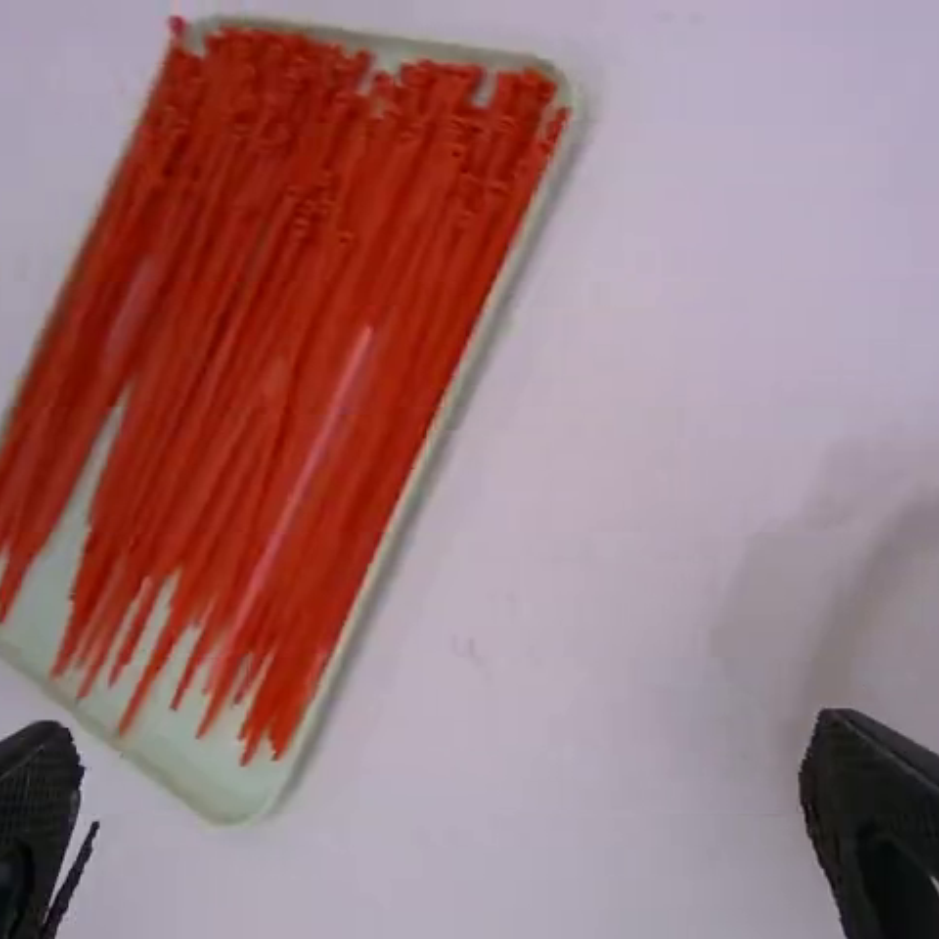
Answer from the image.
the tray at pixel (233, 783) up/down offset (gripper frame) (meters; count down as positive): 0.20
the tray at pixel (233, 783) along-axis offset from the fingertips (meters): 0.18
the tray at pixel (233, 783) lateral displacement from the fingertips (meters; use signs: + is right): -0.09
